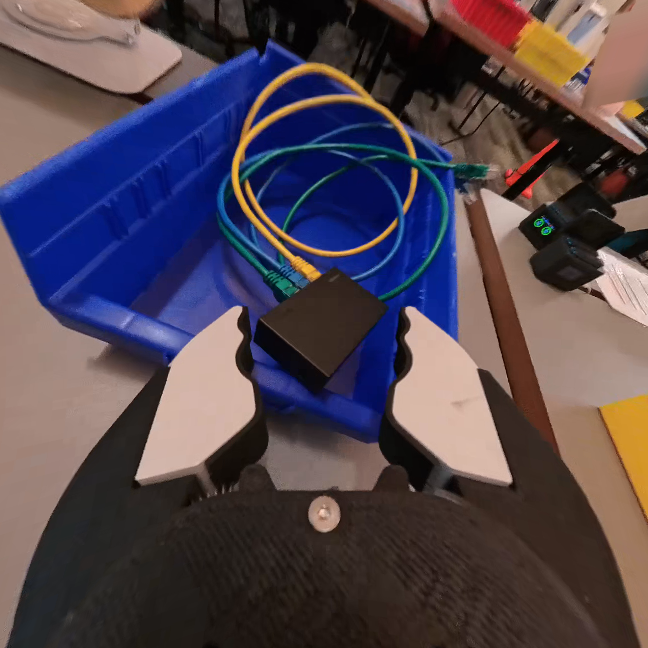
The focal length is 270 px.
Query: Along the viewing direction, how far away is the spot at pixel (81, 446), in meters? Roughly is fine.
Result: 0.16
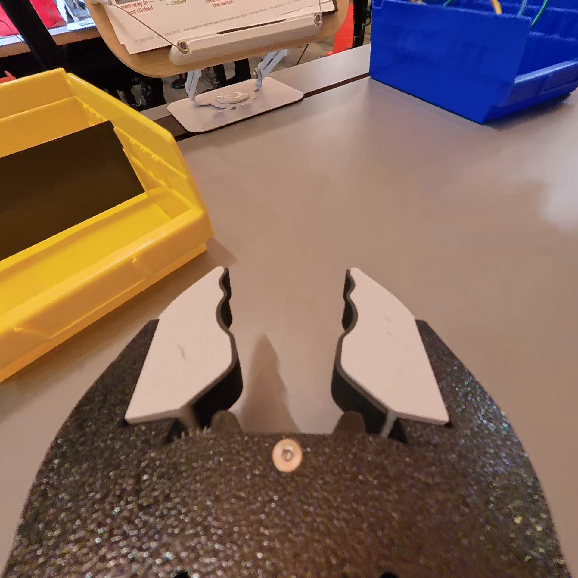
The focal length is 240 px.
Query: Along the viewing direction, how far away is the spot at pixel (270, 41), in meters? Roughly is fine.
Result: 0.32
